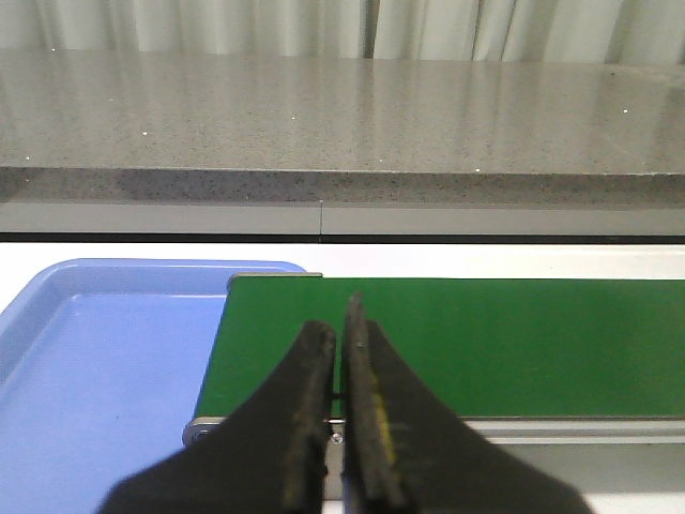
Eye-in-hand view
Estimate the distance that separates pixel (x=341, y=221) and pixel (x=254, y=134). Report lengths in cm. Leave out the unit. -> 17.7
Check: pixel (x=598, y=492) nearer than 20 centimeters to camera? -> no
How far into the scene is pixel (x=229, y=43), counting from the camera? Report lengths in cm. Leave out the unit. -> 111.6
